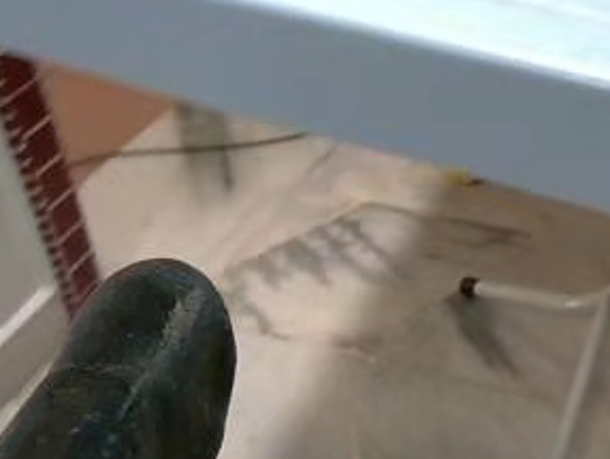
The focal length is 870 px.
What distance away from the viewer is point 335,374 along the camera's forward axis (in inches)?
41.29

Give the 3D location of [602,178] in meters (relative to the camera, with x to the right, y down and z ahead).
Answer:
(0.083, -0.014, 0.232)

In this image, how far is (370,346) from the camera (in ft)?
3.544

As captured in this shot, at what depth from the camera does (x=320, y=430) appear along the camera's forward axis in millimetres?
990

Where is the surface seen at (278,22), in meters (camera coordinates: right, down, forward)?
(-0.007, -0.059, 0.256)

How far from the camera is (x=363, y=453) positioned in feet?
3.163

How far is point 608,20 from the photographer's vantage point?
0.240 metres

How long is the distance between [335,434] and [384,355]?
0.131 meters

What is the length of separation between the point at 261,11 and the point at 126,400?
7.92 inches

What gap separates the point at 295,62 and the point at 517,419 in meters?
0.812

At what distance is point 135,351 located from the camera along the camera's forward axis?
7.9 cm

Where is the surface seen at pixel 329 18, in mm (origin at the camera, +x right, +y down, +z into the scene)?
(7, -59, 248)

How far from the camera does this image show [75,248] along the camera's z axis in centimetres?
107.5

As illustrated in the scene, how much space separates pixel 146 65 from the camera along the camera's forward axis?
290 mm

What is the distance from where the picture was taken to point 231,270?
3.928ft
